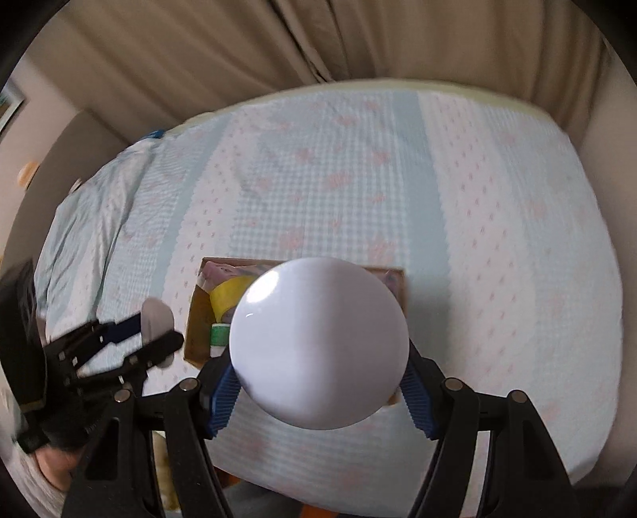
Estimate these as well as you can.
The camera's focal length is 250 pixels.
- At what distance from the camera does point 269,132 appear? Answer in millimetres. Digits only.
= 550
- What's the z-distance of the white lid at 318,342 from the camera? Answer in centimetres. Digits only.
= 7.3
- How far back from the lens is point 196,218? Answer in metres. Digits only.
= 0.518
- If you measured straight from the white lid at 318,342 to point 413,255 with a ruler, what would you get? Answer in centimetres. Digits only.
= 34.2
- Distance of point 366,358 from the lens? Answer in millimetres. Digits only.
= 73
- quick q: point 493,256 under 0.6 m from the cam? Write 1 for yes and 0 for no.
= 1
